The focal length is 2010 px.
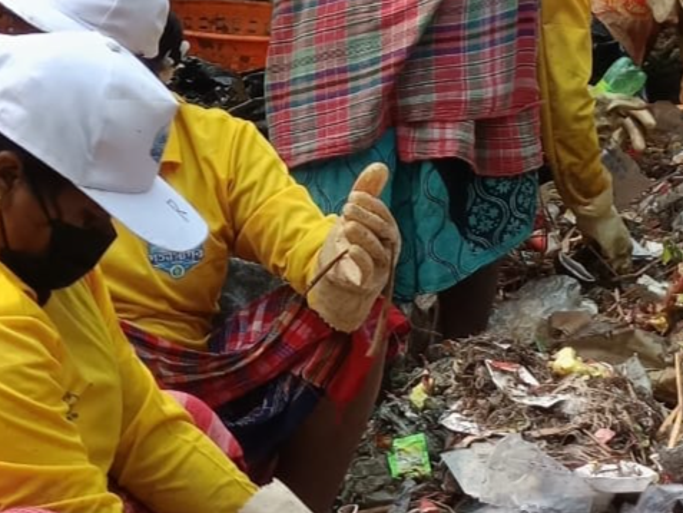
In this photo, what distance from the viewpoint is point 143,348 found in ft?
11.8

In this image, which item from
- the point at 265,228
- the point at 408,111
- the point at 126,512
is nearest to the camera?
the point at 126,512

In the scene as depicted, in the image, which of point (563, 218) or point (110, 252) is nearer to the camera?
point (110, 252)

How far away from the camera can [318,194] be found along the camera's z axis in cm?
467

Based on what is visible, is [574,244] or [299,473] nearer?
[299,473]

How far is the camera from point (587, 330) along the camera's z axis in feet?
17.3

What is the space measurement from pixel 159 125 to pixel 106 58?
12cm

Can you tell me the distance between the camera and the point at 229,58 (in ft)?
20.3

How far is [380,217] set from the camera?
11.2ft

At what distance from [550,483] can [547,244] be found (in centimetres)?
178

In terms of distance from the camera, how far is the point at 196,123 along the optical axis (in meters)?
3.60

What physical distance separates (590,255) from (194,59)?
1.43 meters

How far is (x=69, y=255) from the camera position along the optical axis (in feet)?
8.51

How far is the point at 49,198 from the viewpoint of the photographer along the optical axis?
2.55 m

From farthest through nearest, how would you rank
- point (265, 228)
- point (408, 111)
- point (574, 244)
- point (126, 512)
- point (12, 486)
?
point (574, 244), point (408, 111), point (265, 228), point (126, 512), point (12, 486)

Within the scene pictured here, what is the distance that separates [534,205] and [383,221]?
155cm

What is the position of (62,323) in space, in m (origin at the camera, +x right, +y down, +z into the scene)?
(-0.38, 0.09, 2.71)

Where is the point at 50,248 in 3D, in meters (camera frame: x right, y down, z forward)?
(-0.37, -0.01, 2.58)

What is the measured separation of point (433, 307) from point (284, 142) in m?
0.76

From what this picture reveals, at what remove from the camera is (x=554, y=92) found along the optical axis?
539 centimetres

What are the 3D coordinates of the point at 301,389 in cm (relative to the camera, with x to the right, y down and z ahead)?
(-7, 24, 366)

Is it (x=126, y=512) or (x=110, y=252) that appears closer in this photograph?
(x=126, y=512)

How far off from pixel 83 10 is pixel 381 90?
4.27 ft
